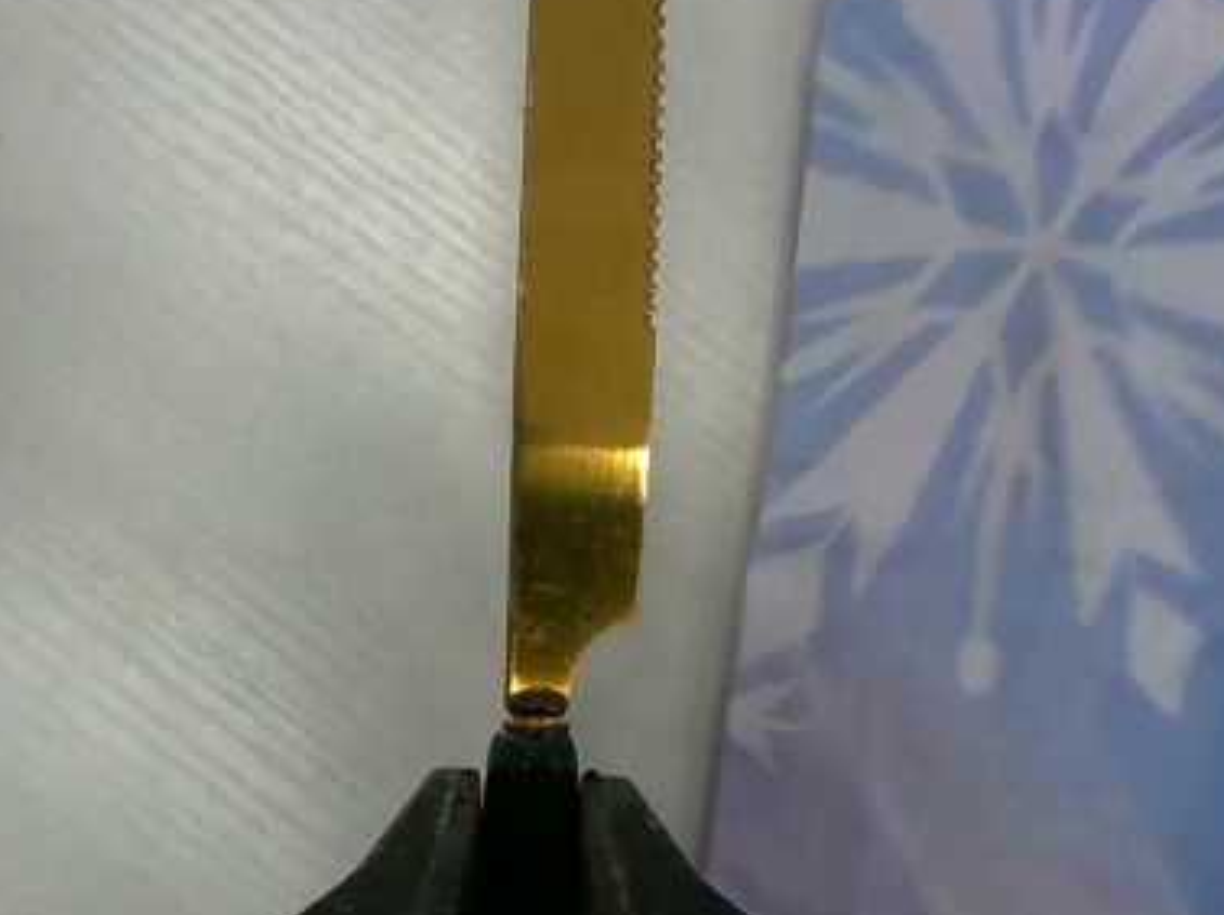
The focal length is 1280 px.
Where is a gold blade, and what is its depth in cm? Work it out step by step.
Pixel: (592, 66)
Endpoints: (522, 284), (652, 289)
Size in the image = sqrt((652 - 522)**2 + (289 - 284)**2) = 130 px
Actual size ~ 1.3 cm
Distance from the camera = focal length * actual size / size in the image = 1280 * 1.3 / 130 = 12.8 cm
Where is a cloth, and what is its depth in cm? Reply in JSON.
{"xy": [1193, 163], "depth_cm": 17.1}
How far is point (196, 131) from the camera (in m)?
0.169
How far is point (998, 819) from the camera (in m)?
0.183
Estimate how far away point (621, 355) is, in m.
0.131
